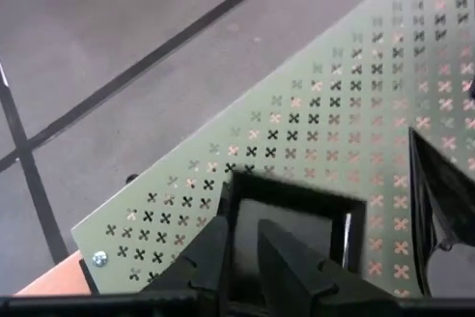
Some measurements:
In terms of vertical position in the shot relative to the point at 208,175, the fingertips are further down.
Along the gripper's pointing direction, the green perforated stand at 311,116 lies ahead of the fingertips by 3.4 inches.
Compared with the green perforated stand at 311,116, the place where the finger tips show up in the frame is lower.
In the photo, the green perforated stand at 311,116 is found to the right of the gripper.
